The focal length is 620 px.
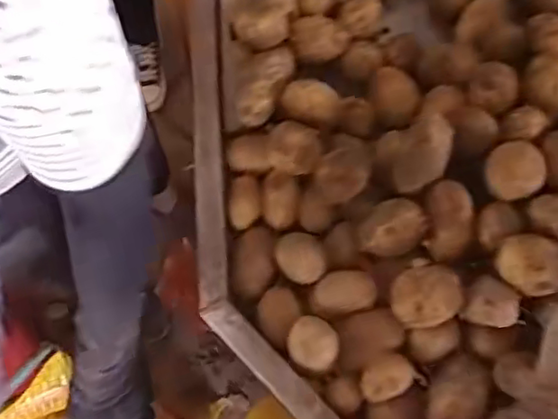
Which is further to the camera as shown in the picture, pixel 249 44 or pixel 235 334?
pixel 249 44

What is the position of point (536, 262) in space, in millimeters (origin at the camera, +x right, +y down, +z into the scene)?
(209, 43, 509)

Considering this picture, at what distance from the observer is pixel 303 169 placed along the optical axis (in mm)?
609

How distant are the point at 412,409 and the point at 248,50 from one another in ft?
1.329

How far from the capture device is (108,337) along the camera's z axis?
551mm

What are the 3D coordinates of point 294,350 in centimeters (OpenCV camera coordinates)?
(1.3, 12.5, 54.7)

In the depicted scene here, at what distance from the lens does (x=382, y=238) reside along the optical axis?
0.565m

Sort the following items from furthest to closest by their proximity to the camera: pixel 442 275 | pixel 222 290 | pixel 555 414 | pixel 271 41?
pixel 271 41 > pixel 222 290 > pixel 442 275 > pixel 555 414

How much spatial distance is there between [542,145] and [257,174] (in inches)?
10.65

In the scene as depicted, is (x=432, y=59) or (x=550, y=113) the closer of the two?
(x=550, y=113)

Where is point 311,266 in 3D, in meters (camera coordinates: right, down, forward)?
(0.030, 0.053, 0.583)

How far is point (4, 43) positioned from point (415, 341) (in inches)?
16.90

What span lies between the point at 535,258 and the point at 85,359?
404mm

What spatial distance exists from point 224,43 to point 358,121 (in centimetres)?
17.5

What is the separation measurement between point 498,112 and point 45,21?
47.7 centimetres

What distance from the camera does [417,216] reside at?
0.559 metres

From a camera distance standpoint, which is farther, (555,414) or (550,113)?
(550,113)

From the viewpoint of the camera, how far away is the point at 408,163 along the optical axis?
1.887ft

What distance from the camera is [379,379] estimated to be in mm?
536

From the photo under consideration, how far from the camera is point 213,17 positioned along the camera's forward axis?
69.1cm

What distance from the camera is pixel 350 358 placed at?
1.829ft

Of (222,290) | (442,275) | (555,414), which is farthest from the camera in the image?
(222,290)

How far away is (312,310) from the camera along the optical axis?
59.7cm
